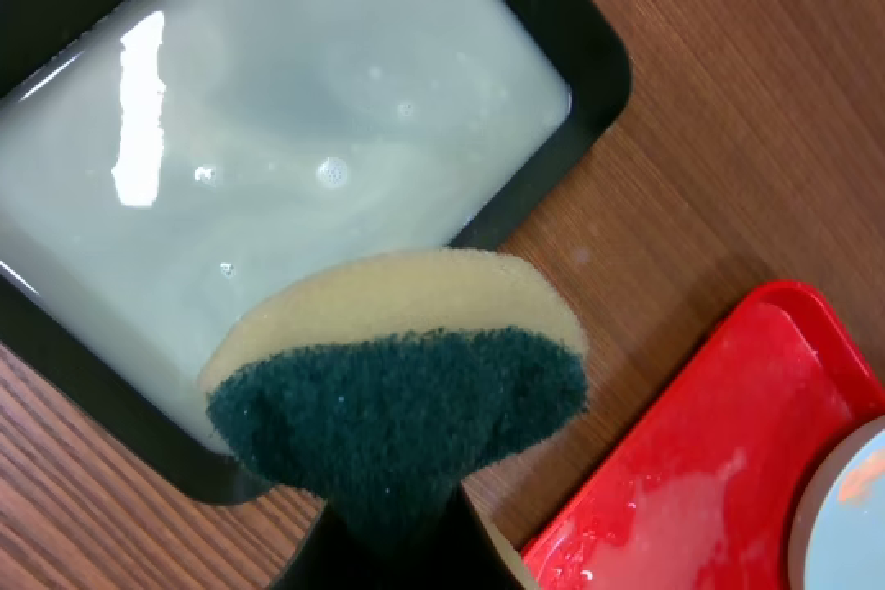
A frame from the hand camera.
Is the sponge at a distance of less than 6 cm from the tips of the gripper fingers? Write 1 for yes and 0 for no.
1
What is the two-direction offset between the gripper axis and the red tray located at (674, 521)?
right 16.1 cm; down 18.4 cm
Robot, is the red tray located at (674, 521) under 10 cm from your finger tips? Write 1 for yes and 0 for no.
0
